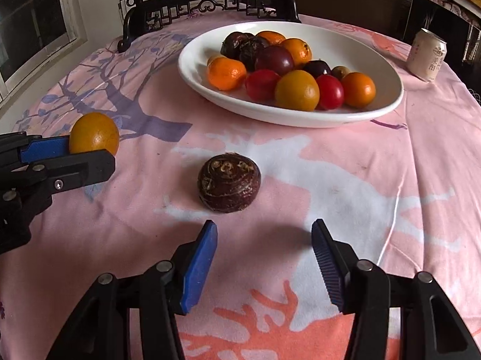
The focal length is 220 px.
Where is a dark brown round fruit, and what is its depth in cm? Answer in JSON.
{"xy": [229, 183], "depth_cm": 12.2}
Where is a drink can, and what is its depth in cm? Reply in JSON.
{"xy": [427, 55], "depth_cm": 24.9}
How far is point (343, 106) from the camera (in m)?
0.189
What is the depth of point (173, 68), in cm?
24.5
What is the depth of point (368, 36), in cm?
40.4
